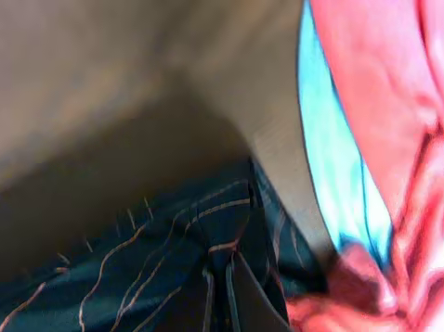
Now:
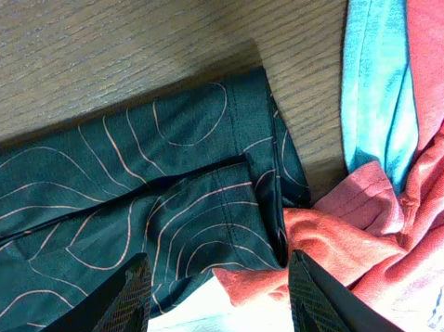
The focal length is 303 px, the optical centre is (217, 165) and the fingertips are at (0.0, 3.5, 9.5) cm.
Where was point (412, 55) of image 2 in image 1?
[363, 152]
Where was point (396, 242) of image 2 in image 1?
[397, 319]
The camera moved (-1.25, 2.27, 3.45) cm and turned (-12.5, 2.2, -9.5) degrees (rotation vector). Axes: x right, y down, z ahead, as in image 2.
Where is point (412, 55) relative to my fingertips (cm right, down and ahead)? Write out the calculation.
Match in image 1: (363, 152)
Lens distortion: small
With the camera's turn undone = (363, 152) rotated by (12.5, -2.2, 9.5) degrees = (358, 109)
Shift in x = 358 − 412 = -54 px
Pixels from centre = 358 − 217 = 141 px
Depth = (focal length × move right − pixels from centre × move ahead) ÷ shift = (303 × (-1.25) − 141 × 3.45) ÷ (-54) = (-378.75 − 486.45) ÷ (-54) = -865.2 ÷ (-54) = 16.0 cm
Right of the camera ≈ 10.5 cm
Down from the camera ≈ -5.9 cm
Offset = (right, down, depth) − fingertips = (10.5, -5.9, 16.0) − (0.0, 3.5, 9.5) = (10.5, -9.4, 6.5) cm
Is that point where the fingertips would close? no
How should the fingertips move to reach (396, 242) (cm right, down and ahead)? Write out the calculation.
Match in image 1: (397, 319)
Lens distortion: small
With the camera's turn undone = (397, 319) rotated by (12.5, -2.2, 9.5) degrees = (347, 264)
Shift in x = 347 − 396 = -49 px
Pixels from centre = 347 − 217 = 130 px
Depth = (focal length × move right − pixels from centre × move ahead) ÷ shift = (303 × (-1.25) − 130 × 3.45) ÷ (-49) = (-378.75 − 448.5) ÷ (-49) = -827.25 ÷ (-49) = 16.9 cm
Right of the camera = (x − centre x) × depth ÷ focal length = (396 − 217) × 16.9 ÷ 303 = 10.0 cm
Down from the camera = (y − centre y) × depth ÷ focal length = (242 − 165) × 16.9 ÷ 303 = 4.3 cm
Offset = (right, down, depth) − fingertips = (10.0, 4.3, 16.9) − (0.0, 3.5, 9.5) = (10.0, 0.8, 7.4) cm
Is that point where the fingertips would close? no
